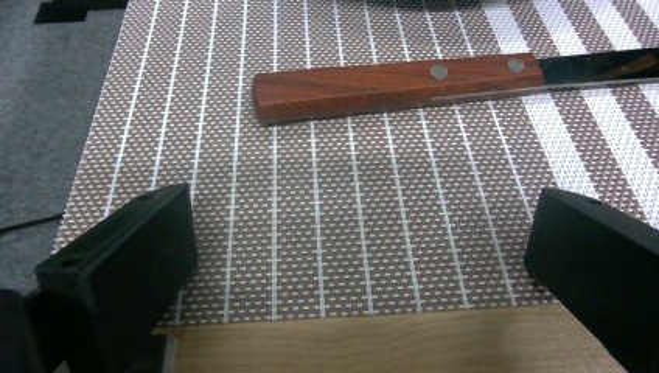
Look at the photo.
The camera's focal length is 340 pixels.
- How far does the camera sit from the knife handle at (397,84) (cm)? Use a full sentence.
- Measured from the camera, the knife handle at (397,84) is 11.1cm away.
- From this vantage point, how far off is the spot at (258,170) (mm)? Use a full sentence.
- The distance from the camera to the spot at (258,170) is 110mm.
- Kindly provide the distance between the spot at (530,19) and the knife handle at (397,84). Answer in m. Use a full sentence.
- A straight line from the spot at (530,19) to the knife handle at (397,84) would be 0.079m long.
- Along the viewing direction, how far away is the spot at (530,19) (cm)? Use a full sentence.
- Looking through the camera, the spot at (530,19) is about 14.2cm away.
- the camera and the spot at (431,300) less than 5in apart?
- yes
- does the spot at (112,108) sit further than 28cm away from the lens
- no
